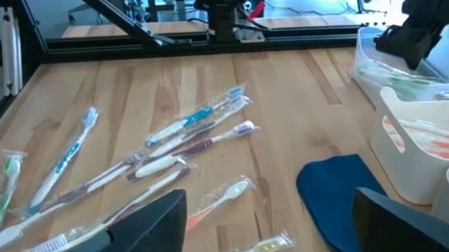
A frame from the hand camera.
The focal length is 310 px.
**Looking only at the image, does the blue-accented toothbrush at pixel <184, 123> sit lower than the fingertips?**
No

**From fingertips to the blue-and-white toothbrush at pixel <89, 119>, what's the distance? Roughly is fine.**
About 44 cm

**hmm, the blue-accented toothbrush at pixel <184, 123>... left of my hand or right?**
Left

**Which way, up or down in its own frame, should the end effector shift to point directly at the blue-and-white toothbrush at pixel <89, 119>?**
Down

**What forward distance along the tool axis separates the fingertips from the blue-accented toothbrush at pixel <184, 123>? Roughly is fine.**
About 36 cm

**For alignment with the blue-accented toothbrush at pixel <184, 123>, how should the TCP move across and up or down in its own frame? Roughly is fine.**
11 cm left, 7 cm down

